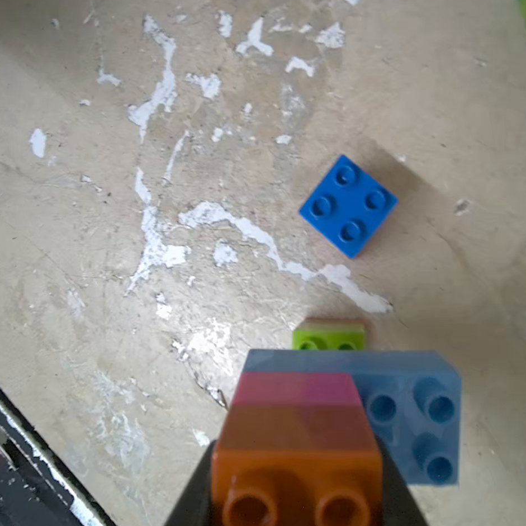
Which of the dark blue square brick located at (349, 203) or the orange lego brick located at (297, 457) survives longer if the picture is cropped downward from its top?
The orange lego brick
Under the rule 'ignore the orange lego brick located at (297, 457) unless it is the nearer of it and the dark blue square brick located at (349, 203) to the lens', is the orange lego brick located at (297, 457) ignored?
No
